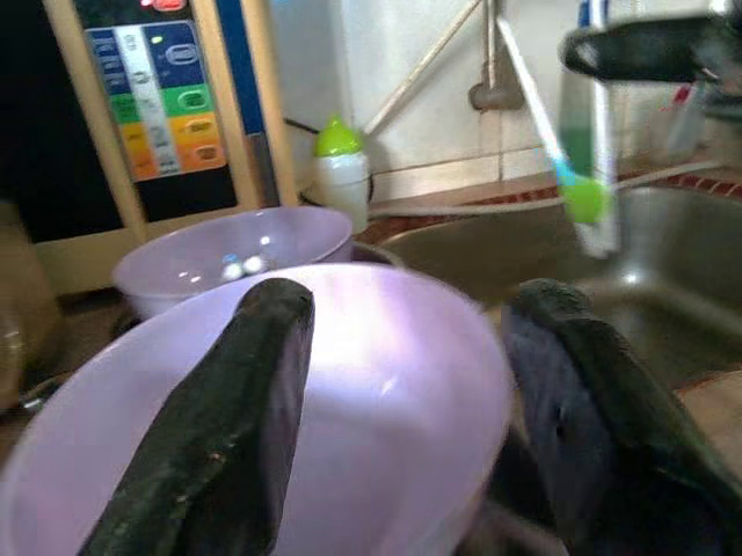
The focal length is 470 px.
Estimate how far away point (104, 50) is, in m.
0.31
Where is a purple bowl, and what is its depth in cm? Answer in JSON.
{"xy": [181, 265], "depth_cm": 31.4}
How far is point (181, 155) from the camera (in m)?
0.34
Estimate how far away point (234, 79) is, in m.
0.34
